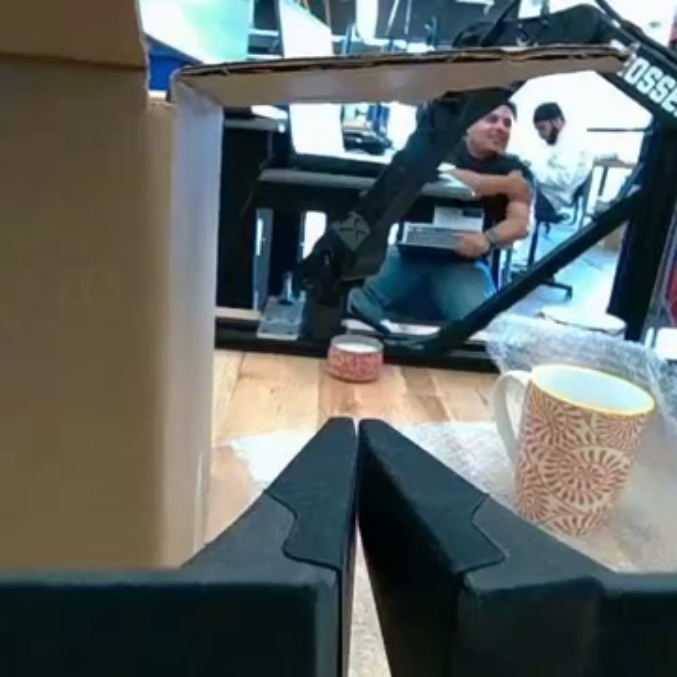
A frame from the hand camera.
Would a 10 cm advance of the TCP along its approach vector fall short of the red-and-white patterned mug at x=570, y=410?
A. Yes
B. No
A.
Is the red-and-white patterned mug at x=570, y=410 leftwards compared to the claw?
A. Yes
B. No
B.
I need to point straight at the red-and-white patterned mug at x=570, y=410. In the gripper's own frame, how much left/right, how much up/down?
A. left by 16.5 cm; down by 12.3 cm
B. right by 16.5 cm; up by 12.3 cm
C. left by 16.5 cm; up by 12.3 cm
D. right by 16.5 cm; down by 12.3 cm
D.
